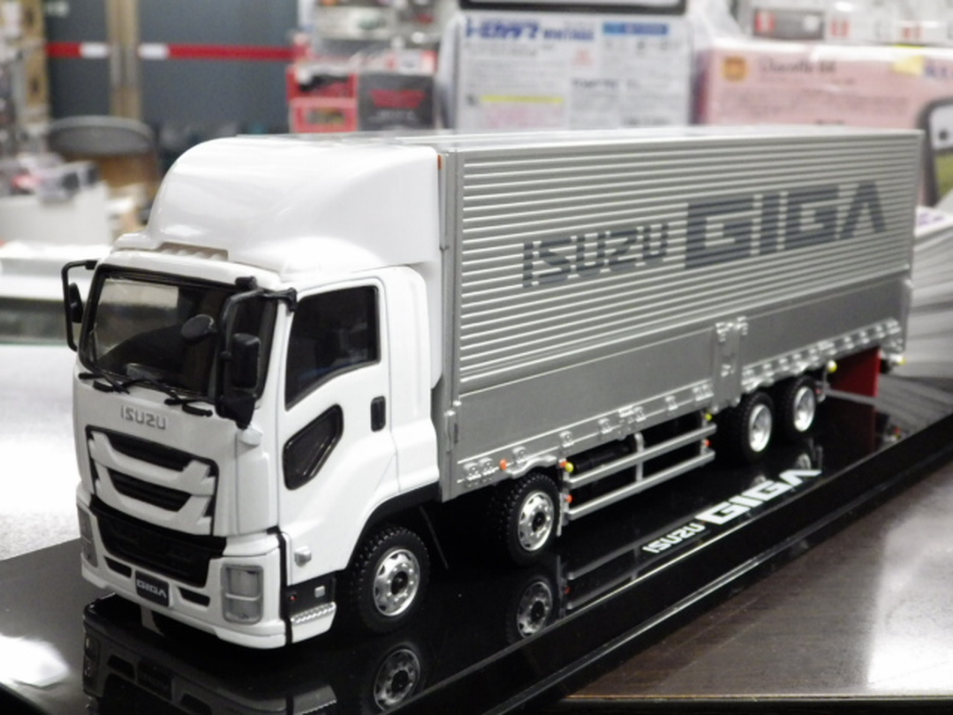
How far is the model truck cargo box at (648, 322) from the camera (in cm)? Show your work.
Endpoints: (442, 322), (907, 322)
Real size ≈ 12.2 cm
Size in the image = 907 - 442 = 465 px
Focal length ≈ 1380 px
Depth = focal length * real size / size in the image = 1380 * 12.2 / 465 = 36.2 cm
